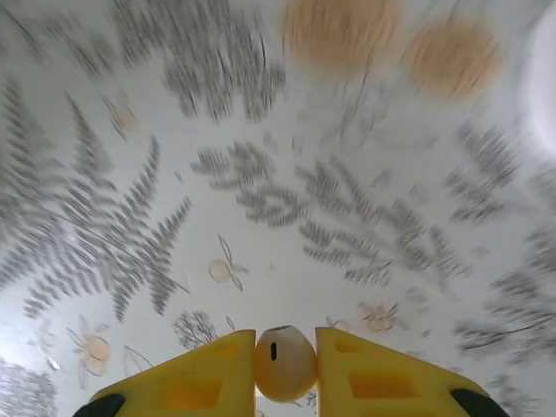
The depth at the spot at pixel (46, 41) is 0.16 m.
Along the camera's viewing axis, the spot at pixel (210, 65) is 0.15 m out.
The distance separating the spot at pixel (395, 6) and the spot at pixel (396, 98) is roughly 0.03 m.
The spot at pixel (481, 33) sits 0.13 m from the camera.
Relative to the camera, the spot at pixel (170, 32) sits at a depth of 0.15 m.
